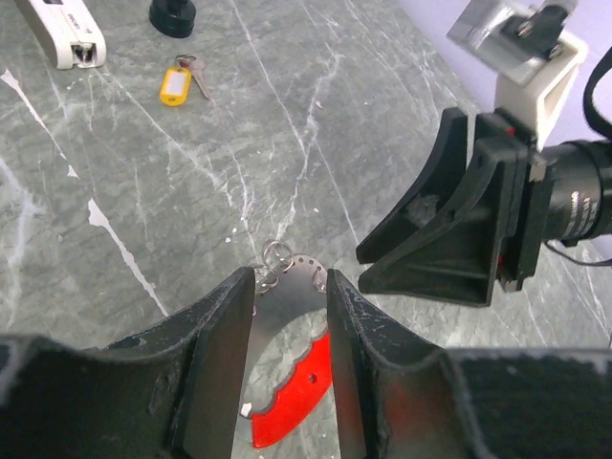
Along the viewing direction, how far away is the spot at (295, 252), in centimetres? 32cm
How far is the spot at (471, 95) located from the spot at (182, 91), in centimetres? 50cm
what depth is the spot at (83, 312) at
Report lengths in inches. 9in
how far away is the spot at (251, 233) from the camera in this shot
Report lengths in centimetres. 30cm
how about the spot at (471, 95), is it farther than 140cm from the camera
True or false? False
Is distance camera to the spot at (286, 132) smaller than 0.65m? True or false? True
